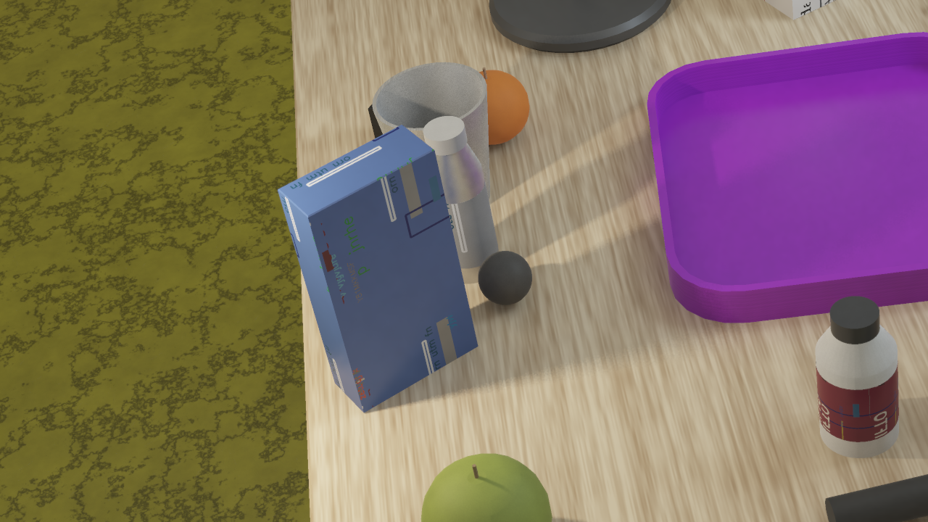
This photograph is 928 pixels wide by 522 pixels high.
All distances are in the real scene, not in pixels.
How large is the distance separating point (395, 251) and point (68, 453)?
126.7 cm

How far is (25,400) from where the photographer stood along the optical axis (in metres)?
2.45

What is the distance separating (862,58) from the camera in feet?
4.81

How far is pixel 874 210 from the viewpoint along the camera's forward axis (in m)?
1.34

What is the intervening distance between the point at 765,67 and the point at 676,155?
115 mm

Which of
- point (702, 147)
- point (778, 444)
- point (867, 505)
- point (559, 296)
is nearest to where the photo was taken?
point (867, 505)

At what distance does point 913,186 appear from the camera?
1350 millimetres

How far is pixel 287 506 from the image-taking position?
2.22 meters

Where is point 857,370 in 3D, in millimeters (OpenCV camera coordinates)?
(242, 68, 1112)

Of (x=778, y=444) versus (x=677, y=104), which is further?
(x=677, y=104)

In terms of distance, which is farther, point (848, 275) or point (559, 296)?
point (559, 296)

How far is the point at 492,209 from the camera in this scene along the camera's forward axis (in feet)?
4.66

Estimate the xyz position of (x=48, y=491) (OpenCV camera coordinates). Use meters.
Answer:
(-0.531, 0.296, 2.310)

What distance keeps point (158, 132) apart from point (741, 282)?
1.76 m

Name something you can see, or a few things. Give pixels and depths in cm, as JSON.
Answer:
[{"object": "ball", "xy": [504, 278], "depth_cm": 130.3}, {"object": "box", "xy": [380, 266], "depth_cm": 121.0}]

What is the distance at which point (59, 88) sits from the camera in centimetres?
305.4

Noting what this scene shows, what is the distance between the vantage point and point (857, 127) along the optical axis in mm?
1416

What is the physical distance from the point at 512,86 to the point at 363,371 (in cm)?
32.0
